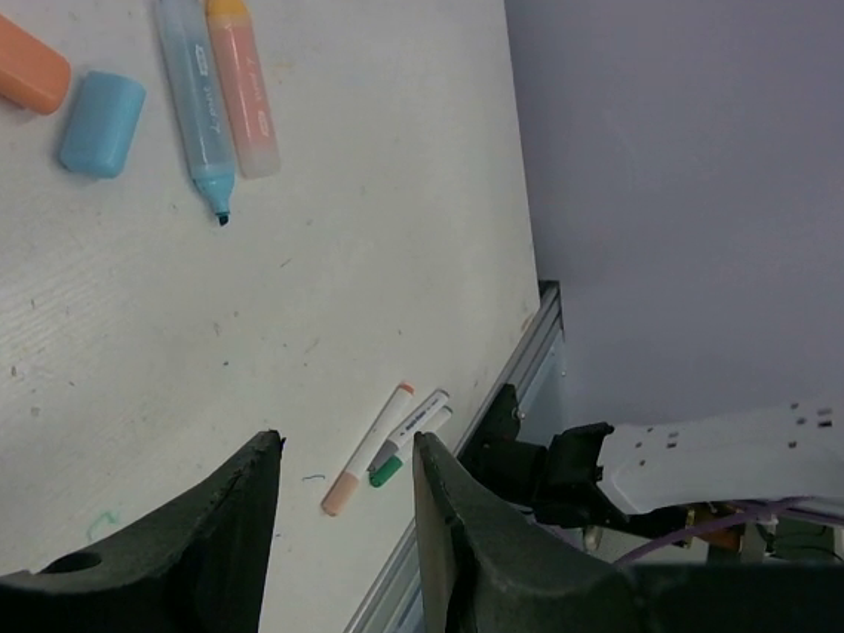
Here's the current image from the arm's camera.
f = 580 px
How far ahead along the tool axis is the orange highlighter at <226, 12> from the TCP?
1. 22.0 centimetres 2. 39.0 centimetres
1. 22.0 centimetres
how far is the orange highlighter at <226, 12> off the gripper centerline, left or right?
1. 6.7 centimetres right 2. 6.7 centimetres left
2. 6.7 centimetres left
